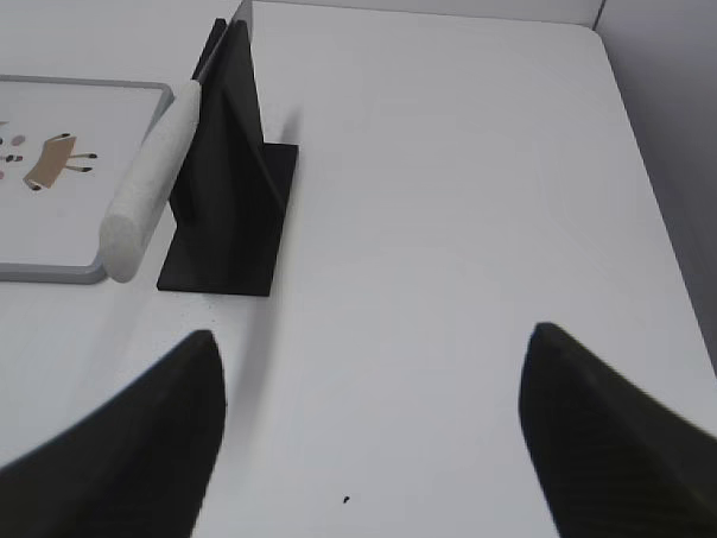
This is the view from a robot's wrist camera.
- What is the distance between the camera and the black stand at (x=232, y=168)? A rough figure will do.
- The depth is 0.40 m.
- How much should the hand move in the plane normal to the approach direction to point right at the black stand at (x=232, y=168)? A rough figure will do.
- The gripper should go 0.09 m left and 0.04 m down.
